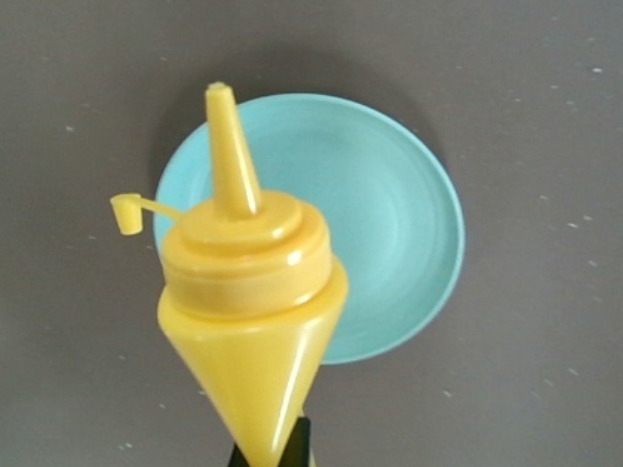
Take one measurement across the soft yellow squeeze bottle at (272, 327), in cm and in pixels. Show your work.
Real size ≈ 3.6 cm
Endpoints: (184, 359), (344, 303)
Apparent size = √((344 - 184)² + (359 - 303)²) = 170 px
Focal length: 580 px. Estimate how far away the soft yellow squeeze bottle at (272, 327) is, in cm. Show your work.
Distance from the camera = focal length · real size / apparent size = 580 · 3.6 / 170 = 12.3 cm
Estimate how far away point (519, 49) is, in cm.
31.8
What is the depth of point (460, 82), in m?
0.330
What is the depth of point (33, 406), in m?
0.514
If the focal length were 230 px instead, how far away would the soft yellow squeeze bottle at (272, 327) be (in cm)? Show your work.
Distance from the camera = focal length · real size / apparent size = 230 · 3.6 / 170 = 4.9 cm
